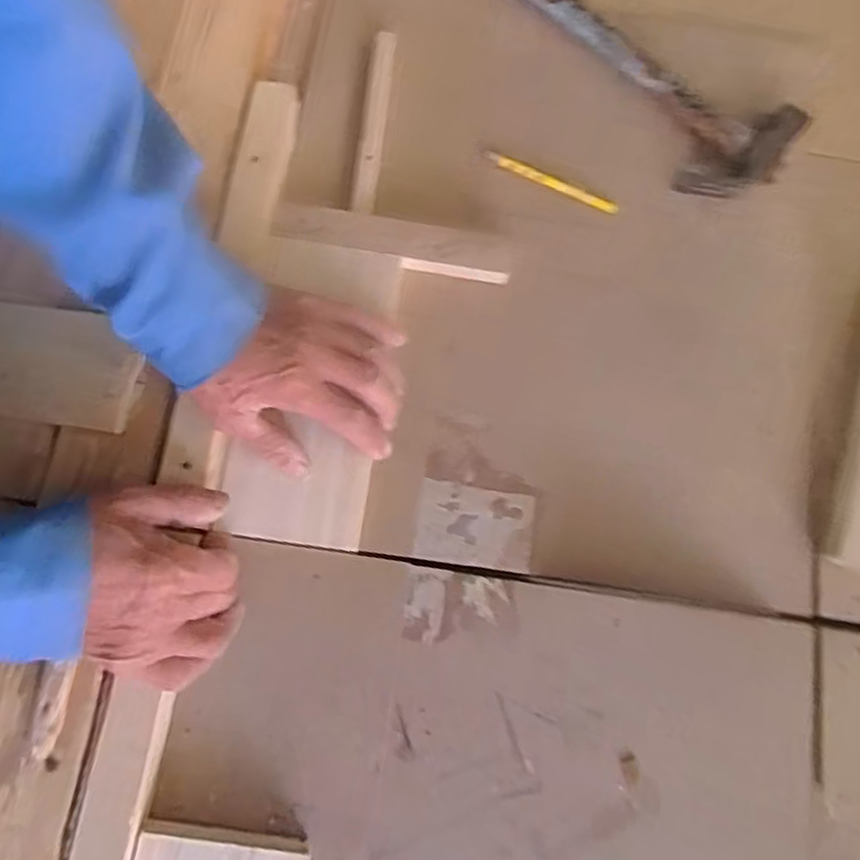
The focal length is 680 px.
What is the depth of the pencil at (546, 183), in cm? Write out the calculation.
Edge pixels: (487, 155), (617, 212)
True size across the line of sight ≈ 11.7 cm
Size in the image = √((617 − 487)² + (212 − 155)²) = 142 px
Distance from the camera = focal length × true size / size in the image = 680 × 11.7 / 142 = 56.0 cm
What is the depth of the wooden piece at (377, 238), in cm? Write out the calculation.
Edge pixels: (273, 223), (511, 261)
True size across the line of sight ≈ 18.8 cm
Size in the image = √((511 − 273)² + (261 − 223)²) = 241 px
Distance from the camera = focal length × true size / size in the image = 680 × 18.8 / 241 = 53.0 cm
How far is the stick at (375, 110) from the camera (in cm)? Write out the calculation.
Edge pixels: (386, 31), (360, 213)
True size across the line of sight ≈ 15.0 cm
Size in the image = √((386 − 360)² + (213 − 31)²) = 184 px
Distance from the camera = focal length × true size / size in the image = 680 × 15.0 / 184 = 55.4 cm
